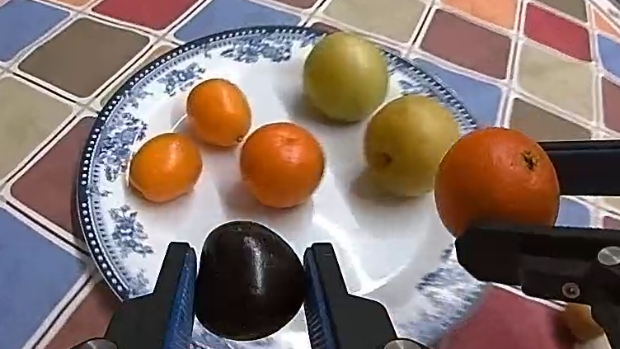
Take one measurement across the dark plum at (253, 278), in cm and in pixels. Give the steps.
Real span ≈ 2.8 cm
Edge pixels: (244, 341), (261, 223)
Span in the image = √((261 - 244)² + (341 - 223)²) = 119 px
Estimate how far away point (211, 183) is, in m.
0.251
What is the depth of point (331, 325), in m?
0.090
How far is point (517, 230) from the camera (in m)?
0.114
